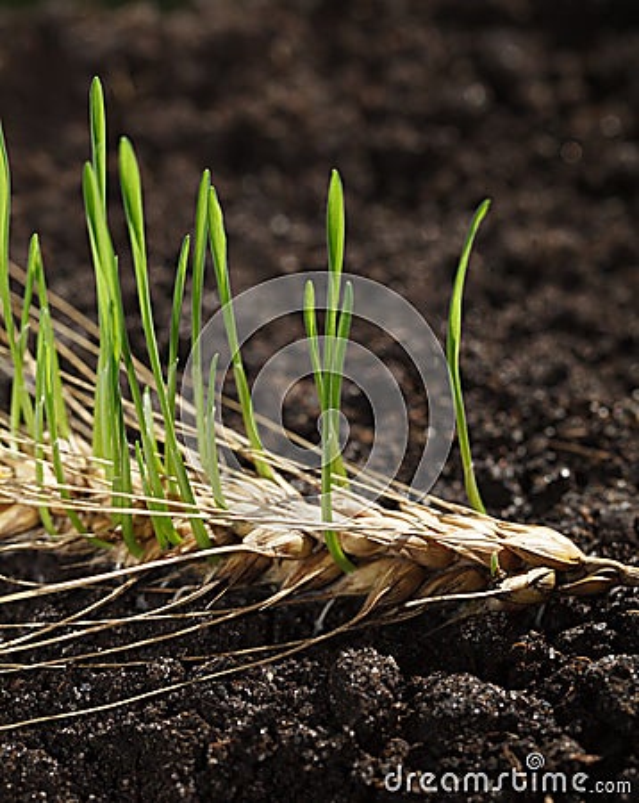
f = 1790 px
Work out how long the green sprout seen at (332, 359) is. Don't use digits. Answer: Four centimetres.
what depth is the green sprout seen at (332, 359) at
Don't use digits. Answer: Nineteen centimetres.
